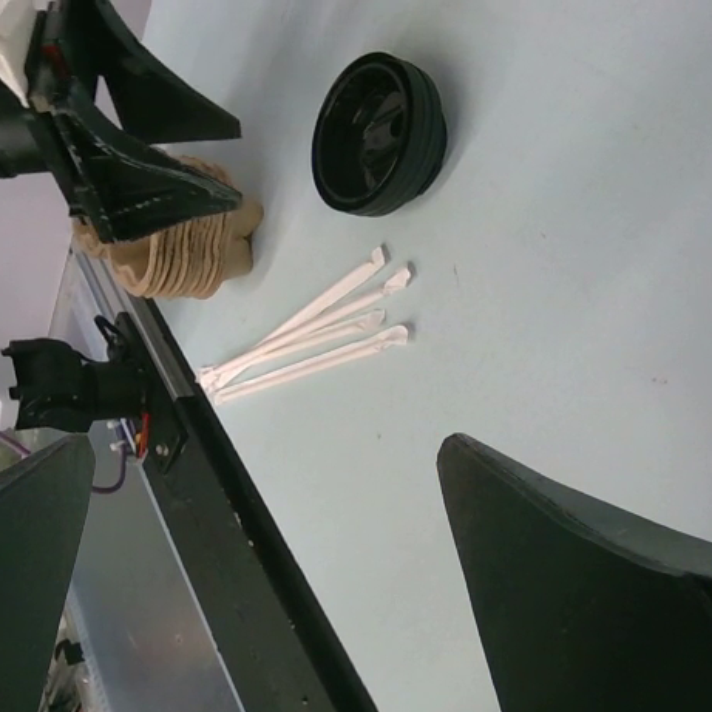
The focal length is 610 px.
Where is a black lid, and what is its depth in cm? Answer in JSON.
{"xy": [380, 135], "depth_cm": 36.3}
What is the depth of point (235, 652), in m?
0.54
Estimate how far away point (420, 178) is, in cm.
34.2
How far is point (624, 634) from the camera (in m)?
0.07
